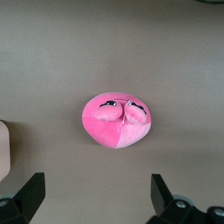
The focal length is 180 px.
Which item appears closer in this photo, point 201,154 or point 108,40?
point 108,40

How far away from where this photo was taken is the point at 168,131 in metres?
0.560

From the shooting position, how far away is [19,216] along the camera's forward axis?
0.092m

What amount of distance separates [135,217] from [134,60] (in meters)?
0.508

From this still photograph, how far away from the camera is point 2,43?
53.9cm

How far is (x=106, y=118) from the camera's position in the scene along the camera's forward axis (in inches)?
14.44

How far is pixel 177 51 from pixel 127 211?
0.531 metres

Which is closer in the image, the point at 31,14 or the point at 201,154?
the point at 31,14

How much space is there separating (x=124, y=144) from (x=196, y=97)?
27.6 cm

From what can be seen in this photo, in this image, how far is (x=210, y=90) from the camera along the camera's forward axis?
0.543 m

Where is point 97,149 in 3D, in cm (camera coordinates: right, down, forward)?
(-4.5, 11.7, 57.2)

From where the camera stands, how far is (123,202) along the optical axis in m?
0.592

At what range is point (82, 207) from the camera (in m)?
0.597

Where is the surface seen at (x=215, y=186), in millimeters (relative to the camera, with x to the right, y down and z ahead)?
(336, 242, 578)

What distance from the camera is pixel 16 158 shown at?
22.86 inches

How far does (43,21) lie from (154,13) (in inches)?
12.77

